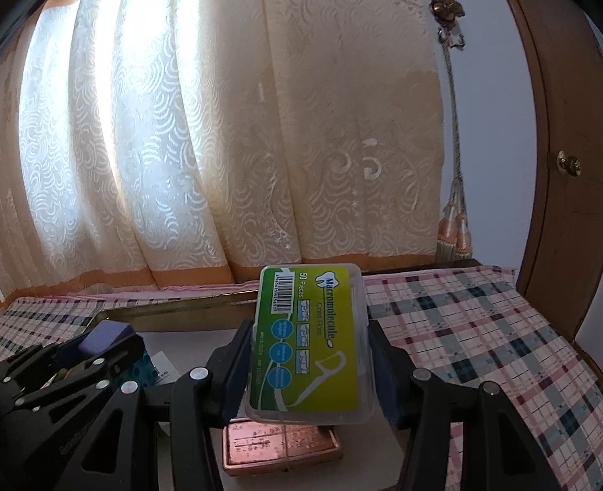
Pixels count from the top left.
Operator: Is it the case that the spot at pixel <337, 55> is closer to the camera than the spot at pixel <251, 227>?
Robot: yep
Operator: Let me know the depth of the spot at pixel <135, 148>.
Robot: 0.253m
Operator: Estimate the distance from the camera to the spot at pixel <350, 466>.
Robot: 0.103m
